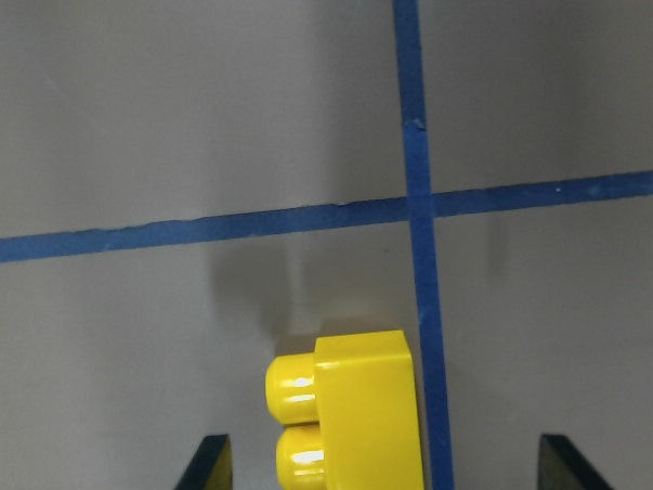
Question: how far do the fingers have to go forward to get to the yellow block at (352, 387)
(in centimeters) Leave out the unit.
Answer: 3.0

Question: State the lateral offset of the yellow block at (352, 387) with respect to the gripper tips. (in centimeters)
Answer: left 1.2

